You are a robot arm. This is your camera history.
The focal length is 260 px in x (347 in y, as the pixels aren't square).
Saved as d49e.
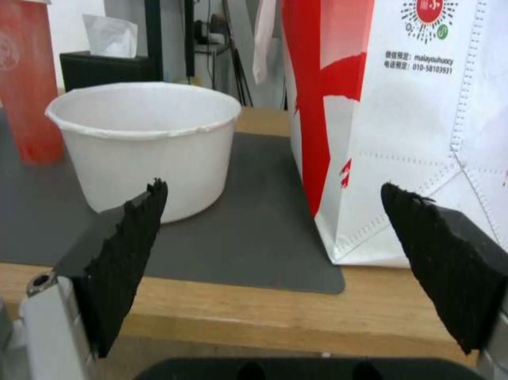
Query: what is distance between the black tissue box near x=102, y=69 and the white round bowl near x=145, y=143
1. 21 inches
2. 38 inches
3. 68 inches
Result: 1
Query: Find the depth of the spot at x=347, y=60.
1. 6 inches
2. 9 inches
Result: 2
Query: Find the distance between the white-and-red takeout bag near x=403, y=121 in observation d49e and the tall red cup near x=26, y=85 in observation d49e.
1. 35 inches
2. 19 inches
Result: 2
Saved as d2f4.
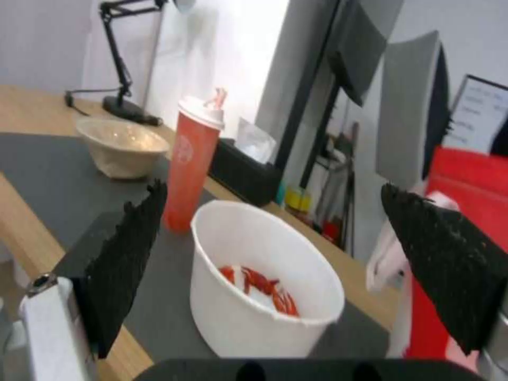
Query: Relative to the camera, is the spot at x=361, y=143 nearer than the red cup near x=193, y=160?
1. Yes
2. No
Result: 2
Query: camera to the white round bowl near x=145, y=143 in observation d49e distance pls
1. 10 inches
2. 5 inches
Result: 1
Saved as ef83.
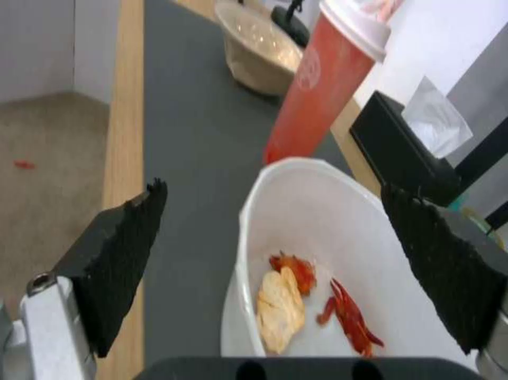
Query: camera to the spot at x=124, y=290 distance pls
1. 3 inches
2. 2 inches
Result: 1
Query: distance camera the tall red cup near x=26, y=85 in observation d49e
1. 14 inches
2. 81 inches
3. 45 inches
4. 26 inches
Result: 1
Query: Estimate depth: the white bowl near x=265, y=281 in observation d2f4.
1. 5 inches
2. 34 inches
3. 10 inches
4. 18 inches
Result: 4
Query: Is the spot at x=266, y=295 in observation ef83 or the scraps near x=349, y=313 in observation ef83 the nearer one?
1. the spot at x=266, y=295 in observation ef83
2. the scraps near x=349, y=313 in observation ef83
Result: 1
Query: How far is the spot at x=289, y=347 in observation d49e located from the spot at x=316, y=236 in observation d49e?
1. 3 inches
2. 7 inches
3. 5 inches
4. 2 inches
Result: 3
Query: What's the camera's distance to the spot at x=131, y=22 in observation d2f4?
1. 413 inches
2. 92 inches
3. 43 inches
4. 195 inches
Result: 3
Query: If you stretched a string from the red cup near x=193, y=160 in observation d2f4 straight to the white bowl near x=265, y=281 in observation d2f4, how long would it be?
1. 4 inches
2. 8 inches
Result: 2
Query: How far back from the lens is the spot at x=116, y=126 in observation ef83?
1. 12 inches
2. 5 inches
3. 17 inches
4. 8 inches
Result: 1
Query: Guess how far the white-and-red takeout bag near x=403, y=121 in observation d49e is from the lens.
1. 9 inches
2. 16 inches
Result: 1
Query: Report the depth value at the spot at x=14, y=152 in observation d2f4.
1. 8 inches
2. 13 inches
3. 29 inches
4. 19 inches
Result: 4
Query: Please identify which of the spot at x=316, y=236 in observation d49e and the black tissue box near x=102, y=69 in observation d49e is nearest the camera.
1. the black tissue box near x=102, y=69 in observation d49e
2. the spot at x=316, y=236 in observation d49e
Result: 2
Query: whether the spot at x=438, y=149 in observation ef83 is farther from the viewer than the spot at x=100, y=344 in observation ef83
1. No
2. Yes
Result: 2
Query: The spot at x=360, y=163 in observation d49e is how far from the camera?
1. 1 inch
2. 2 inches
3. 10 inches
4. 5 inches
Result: 3
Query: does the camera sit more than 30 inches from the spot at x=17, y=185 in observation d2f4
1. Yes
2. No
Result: 2
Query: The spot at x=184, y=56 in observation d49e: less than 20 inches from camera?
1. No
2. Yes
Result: 1
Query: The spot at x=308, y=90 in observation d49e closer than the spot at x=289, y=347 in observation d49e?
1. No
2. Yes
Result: 1
